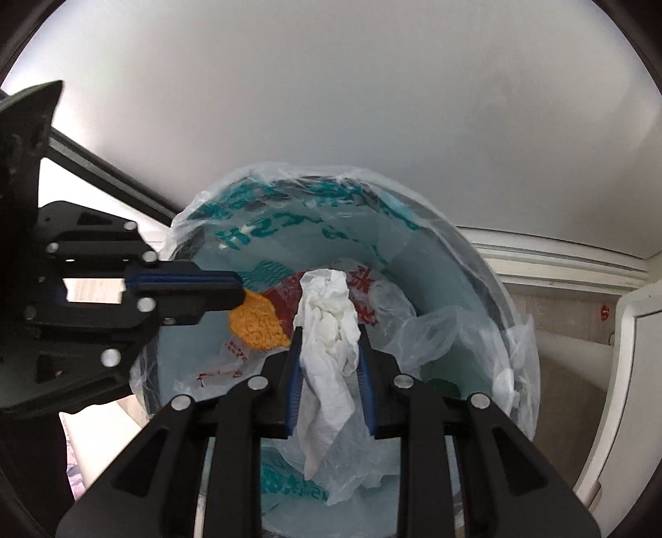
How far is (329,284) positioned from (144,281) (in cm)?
9.2

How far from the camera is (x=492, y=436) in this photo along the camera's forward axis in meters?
0.048

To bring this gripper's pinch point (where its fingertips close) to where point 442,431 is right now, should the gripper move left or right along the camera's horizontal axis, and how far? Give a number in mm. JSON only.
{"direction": "right", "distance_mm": 28}

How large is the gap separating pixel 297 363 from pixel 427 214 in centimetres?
8.8

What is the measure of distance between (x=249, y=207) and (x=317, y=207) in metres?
0.047

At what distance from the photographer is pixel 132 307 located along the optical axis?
7.8cm

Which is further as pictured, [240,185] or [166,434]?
[240,185]

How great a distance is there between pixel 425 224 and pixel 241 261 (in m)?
0.148

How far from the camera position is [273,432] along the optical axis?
6.4cm

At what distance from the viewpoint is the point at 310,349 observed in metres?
0.103

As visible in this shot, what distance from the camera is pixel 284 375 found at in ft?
0.275

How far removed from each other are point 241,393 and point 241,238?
136 millimetres

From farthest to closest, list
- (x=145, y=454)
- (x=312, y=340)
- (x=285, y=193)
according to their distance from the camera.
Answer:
(x=285, y=193)
(x=312, y=340)
(x=145, y=454)

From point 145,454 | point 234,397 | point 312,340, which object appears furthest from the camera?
point 312,340

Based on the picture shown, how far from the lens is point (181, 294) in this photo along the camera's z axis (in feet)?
0.356

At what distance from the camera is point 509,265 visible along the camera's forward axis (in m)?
0.309

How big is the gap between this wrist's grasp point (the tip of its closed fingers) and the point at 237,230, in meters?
0.109

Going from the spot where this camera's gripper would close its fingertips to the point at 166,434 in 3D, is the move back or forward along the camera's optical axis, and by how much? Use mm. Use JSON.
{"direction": "back", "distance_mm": 77}

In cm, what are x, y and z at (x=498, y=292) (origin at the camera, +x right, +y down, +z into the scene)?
(7.7, 0.8, 9.8)

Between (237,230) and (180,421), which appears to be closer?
(180,421)

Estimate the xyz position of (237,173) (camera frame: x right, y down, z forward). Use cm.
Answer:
(-6.4, -7.1, 15.9)

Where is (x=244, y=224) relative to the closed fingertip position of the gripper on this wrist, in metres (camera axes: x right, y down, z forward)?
(-0.062, -0.073, 0.045)

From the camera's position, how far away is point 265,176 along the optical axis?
149mm

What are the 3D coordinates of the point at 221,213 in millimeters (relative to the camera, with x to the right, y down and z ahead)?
(-76, -44, 165)

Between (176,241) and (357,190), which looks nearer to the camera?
(357,190)

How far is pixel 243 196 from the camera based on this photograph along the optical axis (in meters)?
0.157
